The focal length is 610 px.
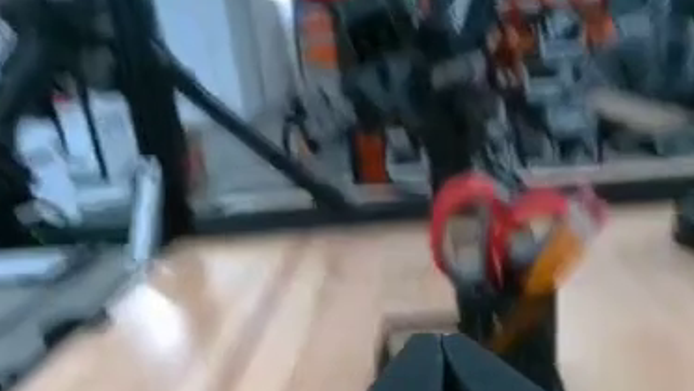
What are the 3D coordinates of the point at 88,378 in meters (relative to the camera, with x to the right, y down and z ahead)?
(-0.203, 0.144, 0.474)

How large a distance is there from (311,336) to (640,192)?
0.45 m

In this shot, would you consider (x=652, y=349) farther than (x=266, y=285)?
No

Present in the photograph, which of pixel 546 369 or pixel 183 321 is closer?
pixel 546 369

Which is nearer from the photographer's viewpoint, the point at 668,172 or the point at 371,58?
the point at 371,58

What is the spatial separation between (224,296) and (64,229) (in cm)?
34.4

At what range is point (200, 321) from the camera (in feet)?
1.80

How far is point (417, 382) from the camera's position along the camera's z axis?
0.08 m

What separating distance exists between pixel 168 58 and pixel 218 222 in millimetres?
203

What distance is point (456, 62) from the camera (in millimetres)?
553

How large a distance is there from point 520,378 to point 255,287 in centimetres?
53.8

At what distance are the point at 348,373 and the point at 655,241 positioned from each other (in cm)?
35.3

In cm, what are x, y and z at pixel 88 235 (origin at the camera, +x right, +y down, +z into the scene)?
(-33.9, 5.4, 81.2)

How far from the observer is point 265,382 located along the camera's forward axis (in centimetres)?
43.4

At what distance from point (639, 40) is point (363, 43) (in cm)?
23.6

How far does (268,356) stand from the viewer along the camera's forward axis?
469 mm

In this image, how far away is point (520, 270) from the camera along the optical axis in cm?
29.8

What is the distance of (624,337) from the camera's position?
0.43m

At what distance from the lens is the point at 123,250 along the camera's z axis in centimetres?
80.7

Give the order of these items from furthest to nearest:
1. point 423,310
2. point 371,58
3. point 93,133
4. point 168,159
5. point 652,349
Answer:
1. point 93,133
2. point 168,159
3. point 371,58
4. point 423,310
5. point 652,349

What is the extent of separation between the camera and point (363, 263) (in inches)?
24.60

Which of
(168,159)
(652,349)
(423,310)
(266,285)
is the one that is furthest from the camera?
(168,159)

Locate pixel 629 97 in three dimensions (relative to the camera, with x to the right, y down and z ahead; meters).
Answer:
(0.239, -0.082, 0.510)
